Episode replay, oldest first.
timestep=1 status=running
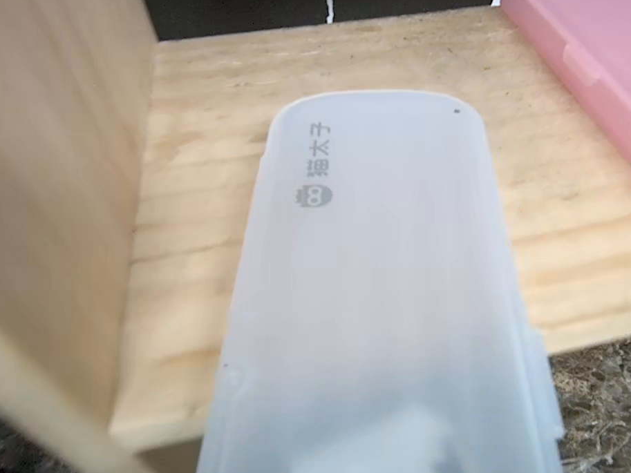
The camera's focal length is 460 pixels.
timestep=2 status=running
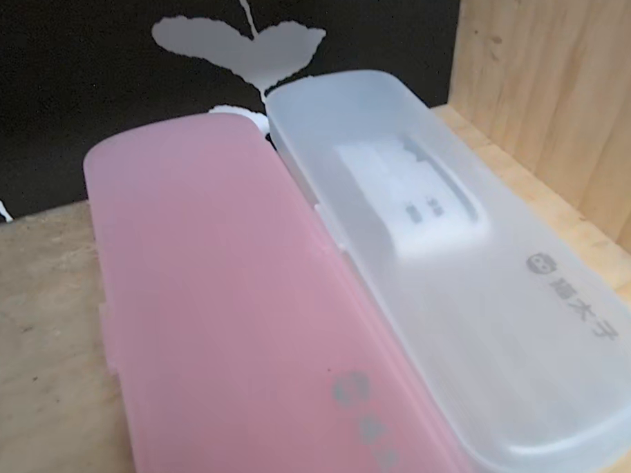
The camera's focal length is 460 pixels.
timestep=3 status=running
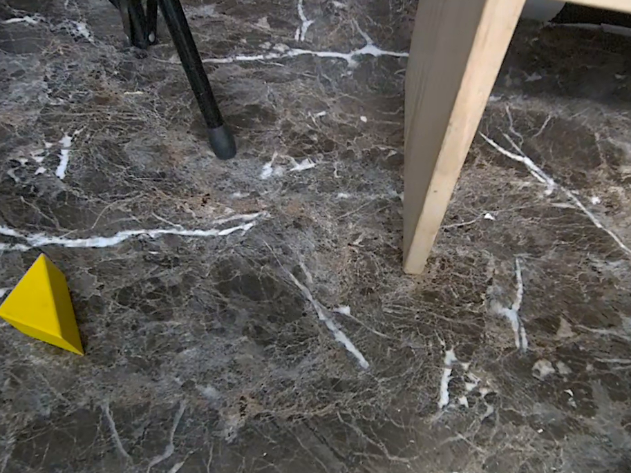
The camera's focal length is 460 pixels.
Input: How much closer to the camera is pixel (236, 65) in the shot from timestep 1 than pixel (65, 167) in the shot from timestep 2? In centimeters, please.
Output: 12.6
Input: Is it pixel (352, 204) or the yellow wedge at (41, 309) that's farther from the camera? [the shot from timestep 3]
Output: pixel (352, 204)
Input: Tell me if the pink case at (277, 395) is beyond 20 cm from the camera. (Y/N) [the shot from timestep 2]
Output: N
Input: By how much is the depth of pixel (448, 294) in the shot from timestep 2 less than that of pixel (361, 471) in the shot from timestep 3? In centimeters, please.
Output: 12.0
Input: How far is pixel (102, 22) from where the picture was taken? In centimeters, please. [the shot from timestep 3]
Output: 47.1
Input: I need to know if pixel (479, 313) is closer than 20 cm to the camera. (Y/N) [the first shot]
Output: Y
